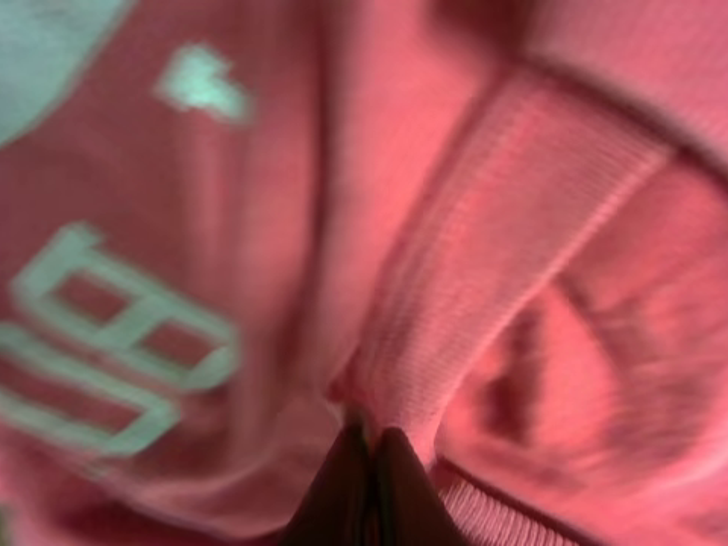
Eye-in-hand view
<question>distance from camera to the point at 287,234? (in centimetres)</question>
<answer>8.6</answer>
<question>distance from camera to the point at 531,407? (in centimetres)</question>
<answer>8.8</answer>
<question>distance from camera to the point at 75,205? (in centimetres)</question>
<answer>9.1</answer>
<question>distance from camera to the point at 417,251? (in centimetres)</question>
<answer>8.2</answer>
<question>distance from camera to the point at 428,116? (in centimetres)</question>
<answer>7.6</answer>
